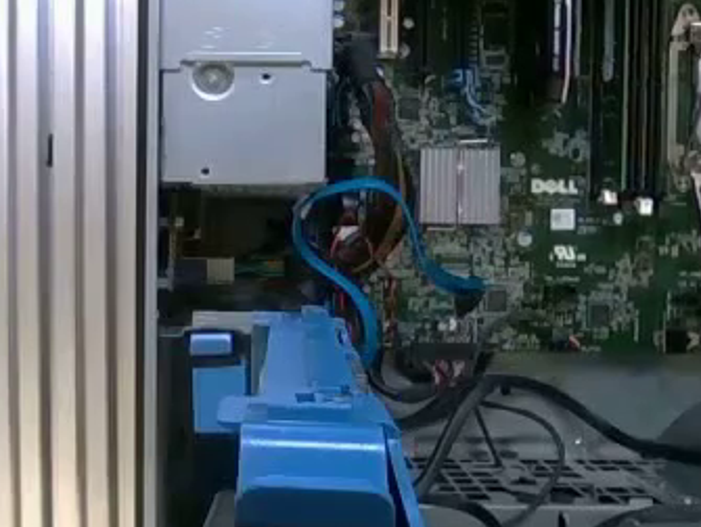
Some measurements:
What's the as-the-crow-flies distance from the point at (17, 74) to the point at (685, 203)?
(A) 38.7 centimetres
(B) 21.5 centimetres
(A)
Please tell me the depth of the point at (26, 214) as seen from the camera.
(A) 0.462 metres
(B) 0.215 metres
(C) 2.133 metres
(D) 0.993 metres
(A)
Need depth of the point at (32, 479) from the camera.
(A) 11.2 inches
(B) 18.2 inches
(B)
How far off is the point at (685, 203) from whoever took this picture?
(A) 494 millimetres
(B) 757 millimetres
(A)
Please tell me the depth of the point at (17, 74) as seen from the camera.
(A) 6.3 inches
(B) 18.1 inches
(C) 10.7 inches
(B)
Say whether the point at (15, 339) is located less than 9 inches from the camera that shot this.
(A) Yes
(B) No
(B)
